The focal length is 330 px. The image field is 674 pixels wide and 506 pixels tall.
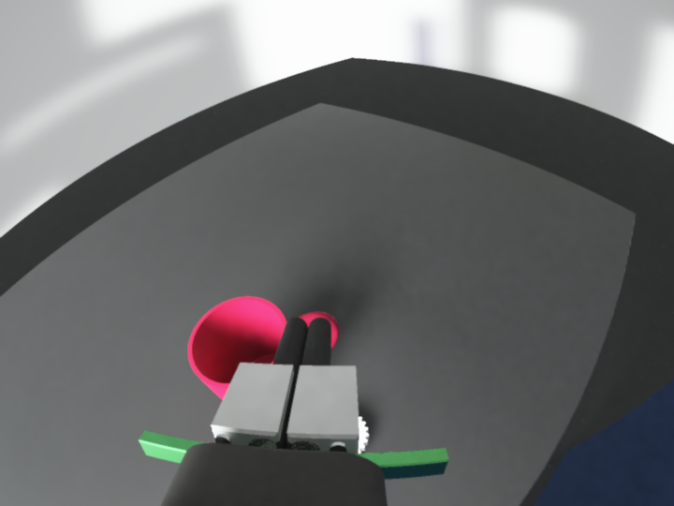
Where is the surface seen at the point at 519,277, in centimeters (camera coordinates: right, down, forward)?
(20.0, 2.7, 32.3)

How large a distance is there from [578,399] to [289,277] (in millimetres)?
324

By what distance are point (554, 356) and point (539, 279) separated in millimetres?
96

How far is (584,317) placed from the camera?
0.888 ft

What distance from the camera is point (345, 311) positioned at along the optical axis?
326 millimetres

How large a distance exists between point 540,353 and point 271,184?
0.45 meters

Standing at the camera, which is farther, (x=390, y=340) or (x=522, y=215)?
(x=522, y=215)

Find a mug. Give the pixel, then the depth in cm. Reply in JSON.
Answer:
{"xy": [240, 338], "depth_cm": 26.5}

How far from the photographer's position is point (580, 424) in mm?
840

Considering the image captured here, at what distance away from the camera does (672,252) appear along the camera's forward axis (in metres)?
1.27

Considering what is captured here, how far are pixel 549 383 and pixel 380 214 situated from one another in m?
0.29

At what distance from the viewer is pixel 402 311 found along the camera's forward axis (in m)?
0.32

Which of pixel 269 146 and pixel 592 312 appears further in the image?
pixel 269 146

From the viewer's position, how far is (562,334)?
0.26 metres

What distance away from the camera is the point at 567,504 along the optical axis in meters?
0.50

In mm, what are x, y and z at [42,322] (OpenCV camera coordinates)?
(-459, 109, 360)

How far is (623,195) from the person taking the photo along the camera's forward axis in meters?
1.70
